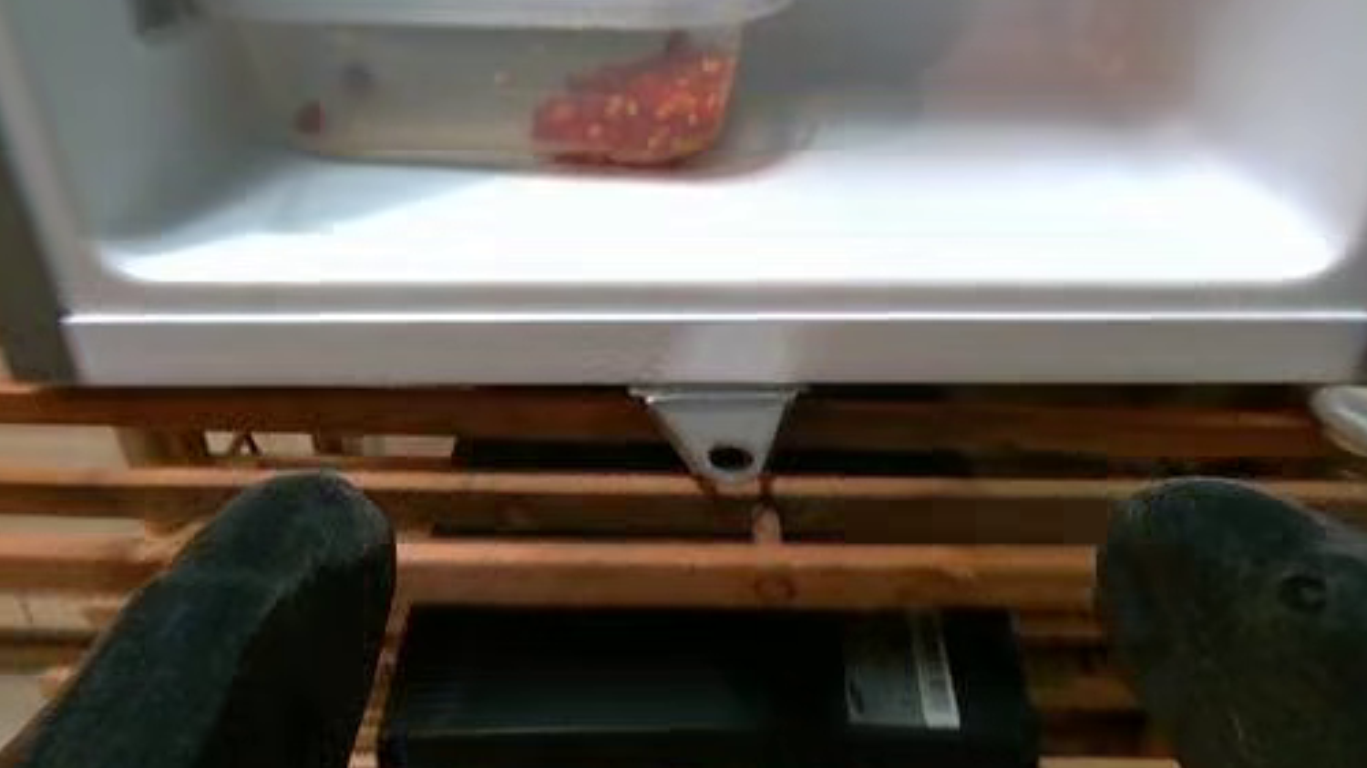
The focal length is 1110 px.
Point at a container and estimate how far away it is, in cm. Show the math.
Location: (520, 39)
Endpoints: (241, 39), (739, 39)
Apparent size = 739 - 241 = 498 px
Real size ≈ 16.2 cm
Depth = focal length × real size / apparent size = 1110 × 16.2 / 498 = 36.1 cm
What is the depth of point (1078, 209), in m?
0.345
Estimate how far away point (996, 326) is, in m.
0.314
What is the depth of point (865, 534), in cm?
30.3
